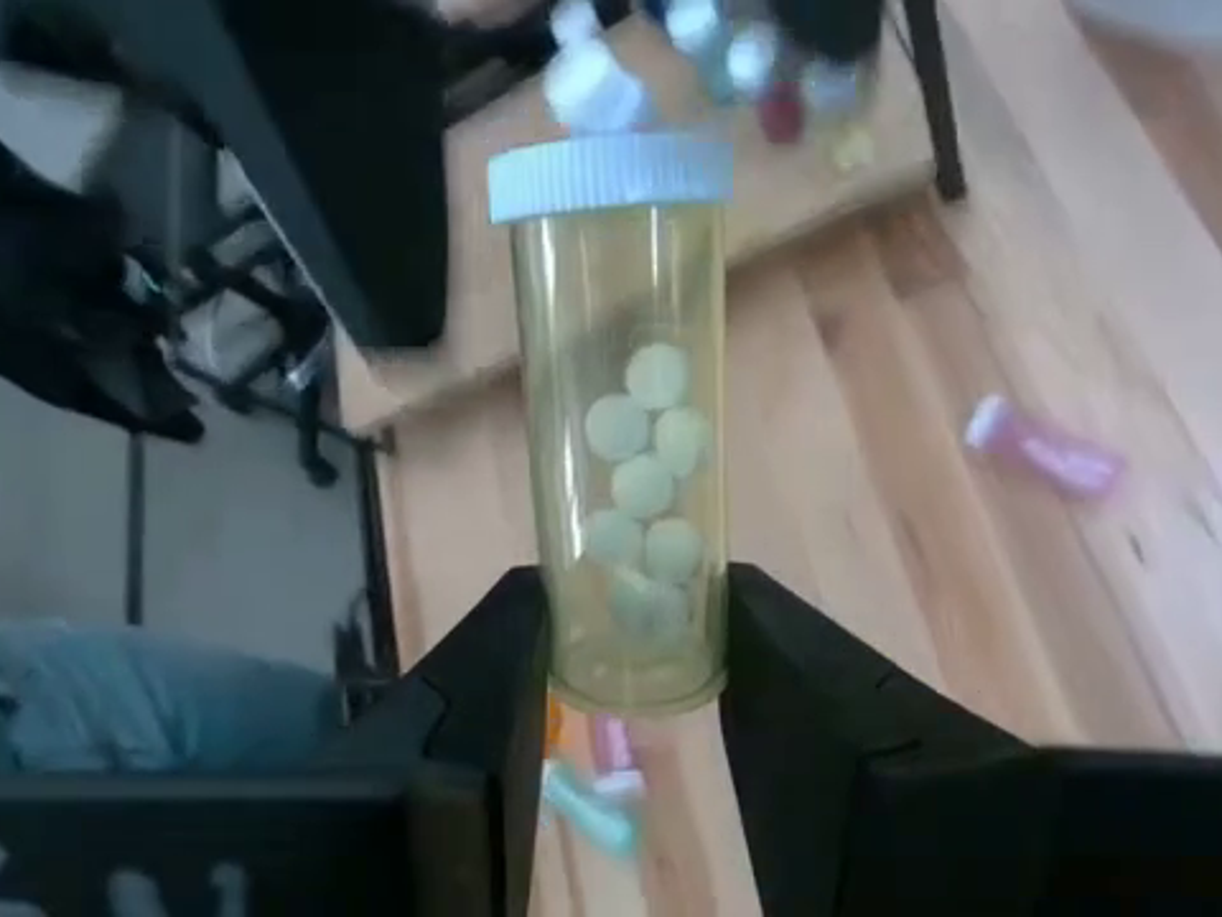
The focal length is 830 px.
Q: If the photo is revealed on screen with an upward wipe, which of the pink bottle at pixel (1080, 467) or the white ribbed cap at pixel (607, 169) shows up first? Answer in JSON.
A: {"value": "the pink bottle"}
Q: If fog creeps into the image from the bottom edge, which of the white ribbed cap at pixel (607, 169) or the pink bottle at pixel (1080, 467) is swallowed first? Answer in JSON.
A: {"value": "the pink bottle"}
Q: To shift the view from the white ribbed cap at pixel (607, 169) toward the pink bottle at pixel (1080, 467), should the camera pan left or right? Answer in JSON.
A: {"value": "right"}
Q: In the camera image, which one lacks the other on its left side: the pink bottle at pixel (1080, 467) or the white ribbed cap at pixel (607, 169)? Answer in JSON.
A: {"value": "the white ribbed cap"}
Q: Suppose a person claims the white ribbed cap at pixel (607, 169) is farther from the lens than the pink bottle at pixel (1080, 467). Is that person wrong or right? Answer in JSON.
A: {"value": "wrong"}
